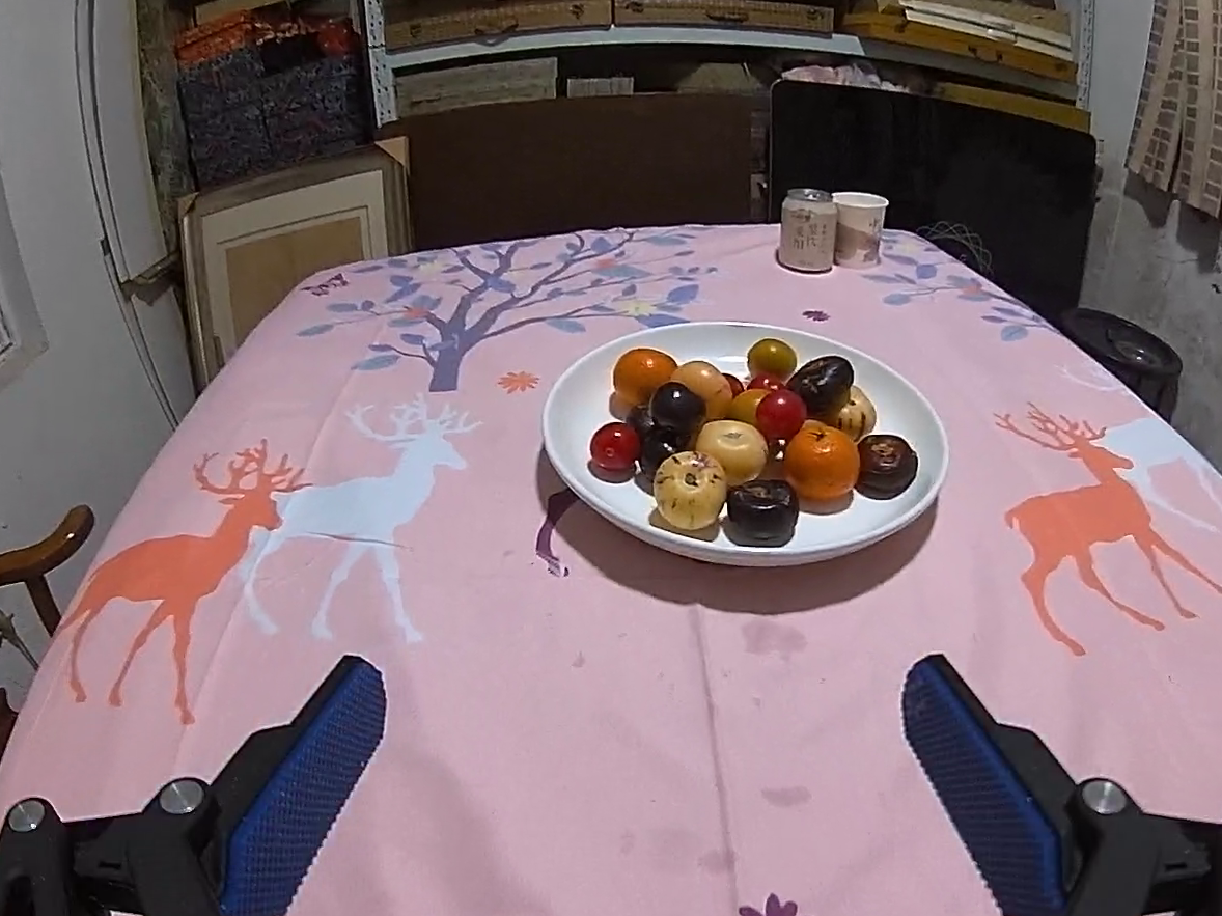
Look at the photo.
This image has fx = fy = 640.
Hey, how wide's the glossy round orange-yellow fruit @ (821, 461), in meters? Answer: I'd put it at 0.04 m.
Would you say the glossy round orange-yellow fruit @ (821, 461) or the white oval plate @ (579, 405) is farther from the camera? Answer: It's the white oval plate.
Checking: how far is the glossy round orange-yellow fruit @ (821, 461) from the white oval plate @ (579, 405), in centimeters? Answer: roughly 17 cm
